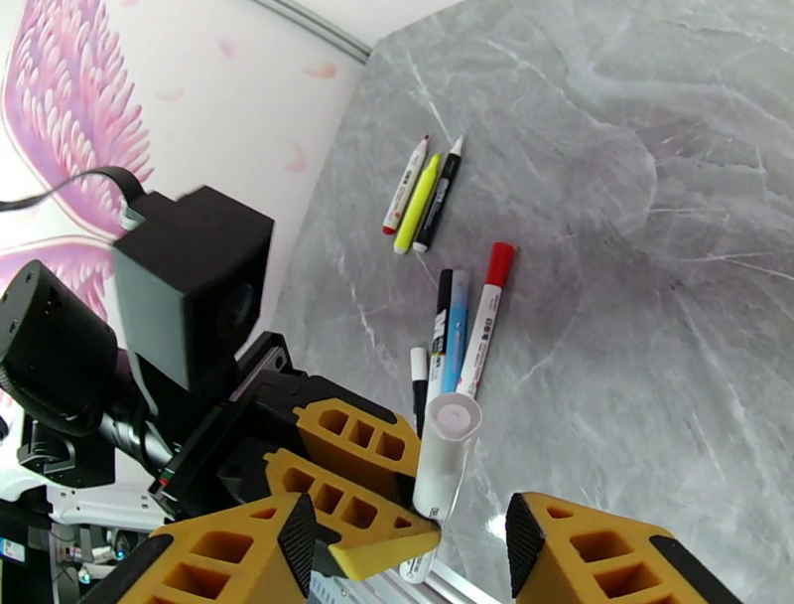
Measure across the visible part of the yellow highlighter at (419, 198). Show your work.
Actual size ≈ 12.2 cm
Edge pixels: (398, 254), (436, 154)
Size in the image = √((436 - 398)² + (254 - 154)²) = 107 px
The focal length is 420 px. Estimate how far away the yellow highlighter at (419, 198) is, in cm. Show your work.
Distance = focal length × actual size / size in the image = 420 × 12.2 / 107 = 47.9 cm
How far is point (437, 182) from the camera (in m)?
0.45
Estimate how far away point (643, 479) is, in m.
0.23
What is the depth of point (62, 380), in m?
0.12
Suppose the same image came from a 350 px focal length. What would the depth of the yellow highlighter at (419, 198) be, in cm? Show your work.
Distance = focal length × actual size / size in the image = 350 × 12.2 / 107 = 39.9 cm
